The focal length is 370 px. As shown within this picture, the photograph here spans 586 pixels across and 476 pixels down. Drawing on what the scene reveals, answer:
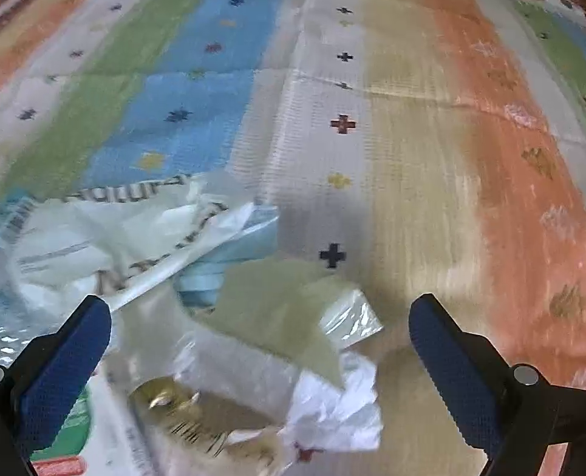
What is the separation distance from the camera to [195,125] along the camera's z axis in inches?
11.62

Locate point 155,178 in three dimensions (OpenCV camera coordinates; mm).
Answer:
(-103, -44, 266)

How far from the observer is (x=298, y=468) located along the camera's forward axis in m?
0.17

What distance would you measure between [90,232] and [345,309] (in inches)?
5.45

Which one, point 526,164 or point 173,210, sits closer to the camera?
point 173,210

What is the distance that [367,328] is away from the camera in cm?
20.6

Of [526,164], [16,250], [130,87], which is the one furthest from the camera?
[130,87]

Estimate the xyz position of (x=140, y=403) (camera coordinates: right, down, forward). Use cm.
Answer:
(-6.7, 7.8, 14.8)

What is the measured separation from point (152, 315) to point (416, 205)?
0.19 metres

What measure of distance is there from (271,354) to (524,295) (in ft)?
0.60

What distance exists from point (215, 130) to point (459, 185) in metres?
0.20

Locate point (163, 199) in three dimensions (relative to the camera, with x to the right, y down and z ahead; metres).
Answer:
(-0.072, -0.021, 0.198)

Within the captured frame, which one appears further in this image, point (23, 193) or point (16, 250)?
point (23, 193)

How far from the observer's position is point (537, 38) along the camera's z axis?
42.6cm

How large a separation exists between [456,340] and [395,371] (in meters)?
0.12

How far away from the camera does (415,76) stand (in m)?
0.34

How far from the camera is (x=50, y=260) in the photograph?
147 millimetres

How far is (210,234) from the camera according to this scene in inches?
7.14

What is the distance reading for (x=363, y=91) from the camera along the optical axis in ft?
1.05

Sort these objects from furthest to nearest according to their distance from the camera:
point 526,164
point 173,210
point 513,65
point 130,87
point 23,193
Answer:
point 513,65, point 130,87, point 526,164, point 23,193, point 173,210

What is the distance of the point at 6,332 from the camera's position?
18.3 centimetres

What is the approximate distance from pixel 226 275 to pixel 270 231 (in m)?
0.08

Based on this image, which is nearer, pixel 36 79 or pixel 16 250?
pixel 16 250
